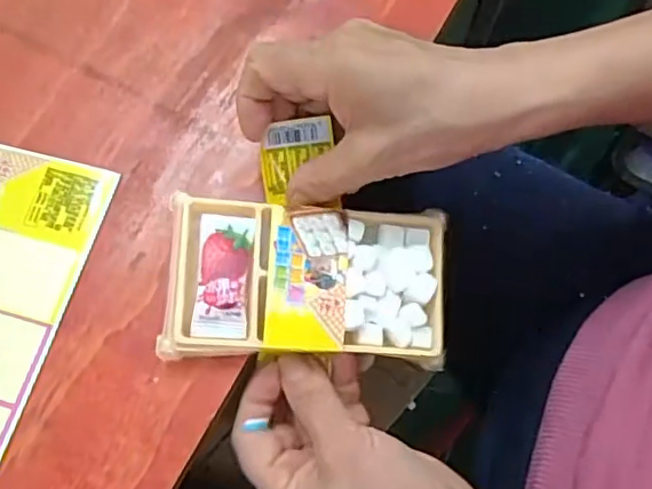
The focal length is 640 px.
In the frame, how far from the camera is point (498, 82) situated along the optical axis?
0.273 m

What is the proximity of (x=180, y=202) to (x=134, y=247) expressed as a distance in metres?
0.036

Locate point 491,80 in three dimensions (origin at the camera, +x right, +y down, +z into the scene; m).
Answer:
(0.069, -0.069, 0.273)

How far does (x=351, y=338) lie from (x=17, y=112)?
218mm

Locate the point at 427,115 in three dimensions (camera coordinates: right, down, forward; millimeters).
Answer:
(42, -54, 271)

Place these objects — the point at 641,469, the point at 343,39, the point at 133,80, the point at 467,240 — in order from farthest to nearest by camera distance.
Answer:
the point at 467,240, the point at 133,80, the point at 343,39, the point at 641,469

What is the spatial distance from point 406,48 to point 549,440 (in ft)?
0.677

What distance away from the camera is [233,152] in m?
0.338

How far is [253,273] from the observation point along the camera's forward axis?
297mm

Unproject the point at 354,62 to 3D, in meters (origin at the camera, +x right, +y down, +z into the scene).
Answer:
(0.012, -0.077, 0.271)

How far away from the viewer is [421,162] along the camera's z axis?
28.5cm

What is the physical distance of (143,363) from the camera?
0.978 feet

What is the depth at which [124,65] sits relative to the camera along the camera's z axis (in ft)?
1.164

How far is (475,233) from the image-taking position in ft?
1.312

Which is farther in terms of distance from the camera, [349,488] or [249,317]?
[249,317]

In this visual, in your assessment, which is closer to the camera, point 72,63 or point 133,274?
point 133,274

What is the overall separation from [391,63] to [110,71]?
171 millimetres

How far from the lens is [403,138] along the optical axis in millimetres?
275

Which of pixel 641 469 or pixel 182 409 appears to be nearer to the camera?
pixel 641 469

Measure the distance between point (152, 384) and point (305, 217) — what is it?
0.106 meters

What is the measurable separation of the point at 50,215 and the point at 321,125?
0.145 metres

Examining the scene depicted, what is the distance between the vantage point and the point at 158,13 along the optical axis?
0.365 meters

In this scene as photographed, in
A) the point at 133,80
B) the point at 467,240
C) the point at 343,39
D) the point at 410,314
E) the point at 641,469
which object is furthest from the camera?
the point at 467,240
